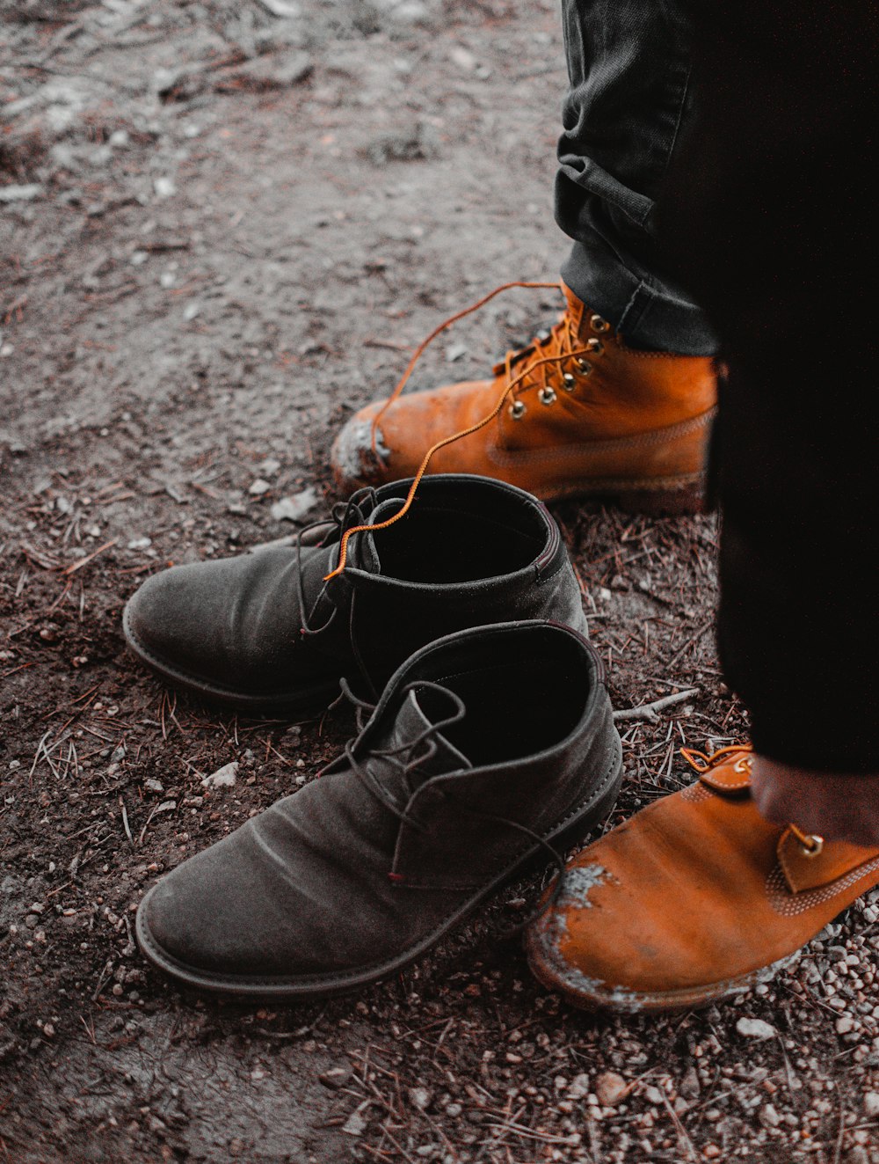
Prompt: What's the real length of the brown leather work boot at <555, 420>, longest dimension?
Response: I'd guess 28.0 centimetres.

